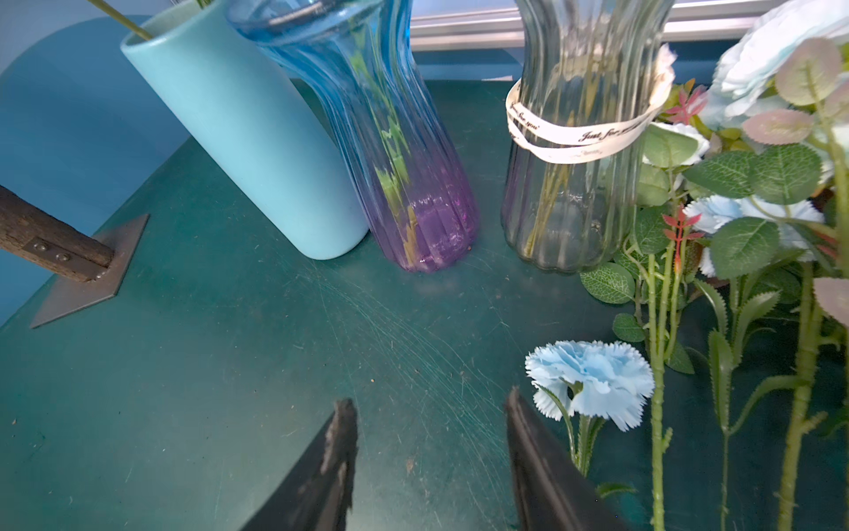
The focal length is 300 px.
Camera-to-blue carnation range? 177 millimetres
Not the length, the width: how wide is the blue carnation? 42 millimetres
